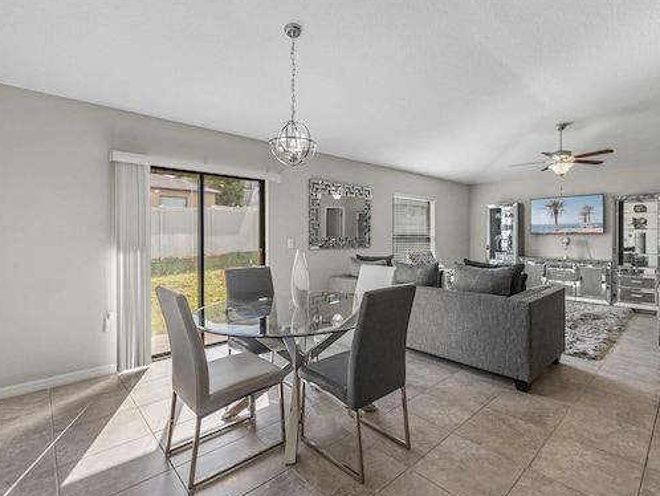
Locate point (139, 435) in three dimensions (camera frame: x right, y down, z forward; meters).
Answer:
(-1.17, 1.18, 2.28)

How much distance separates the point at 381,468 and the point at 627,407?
1.89 meters

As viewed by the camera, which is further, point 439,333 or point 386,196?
point 386,196

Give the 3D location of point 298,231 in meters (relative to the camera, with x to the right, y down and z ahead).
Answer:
(-0.38, -0.23, 4.69)

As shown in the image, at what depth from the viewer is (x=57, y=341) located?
10.3 ft

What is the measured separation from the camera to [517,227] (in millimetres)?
6586

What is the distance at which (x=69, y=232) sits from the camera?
3.17m

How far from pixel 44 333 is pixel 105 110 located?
6.58ft

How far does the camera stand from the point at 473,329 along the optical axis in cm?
283

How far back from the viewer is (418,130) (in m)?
4.35

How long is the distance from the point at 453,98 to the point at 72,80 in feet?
11.2

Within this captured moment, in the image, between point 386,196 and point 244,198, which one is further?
point 386,196

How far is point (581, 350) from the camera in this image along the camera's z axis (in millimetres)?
3317

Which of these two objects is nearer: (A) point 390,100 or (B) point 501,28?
(B) point 501,28

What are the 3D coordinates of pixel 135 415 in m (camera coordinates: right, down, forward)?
(-1.33, 1.17, 2.54)

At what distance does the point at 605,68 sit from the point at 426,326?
2.84 m

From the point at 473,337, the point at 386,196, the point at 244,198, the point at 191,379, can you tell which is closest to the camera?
the point at 191,379

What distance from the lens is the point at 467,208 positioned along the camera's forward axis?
755cm

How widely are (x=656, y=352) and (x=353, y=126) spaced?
4.13m

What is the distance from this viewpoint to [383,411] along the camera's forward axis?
7.87 ft

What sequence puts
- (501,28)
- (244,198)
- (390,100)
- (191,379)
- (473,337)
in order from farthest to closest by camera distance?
1. (244,198)
2. (390,100)
3. (473,337)
4. (501,28)
5. (191,379)

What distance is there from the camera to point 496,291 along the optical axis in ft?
9.06

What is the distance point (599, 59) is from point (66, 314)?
16.6 feet
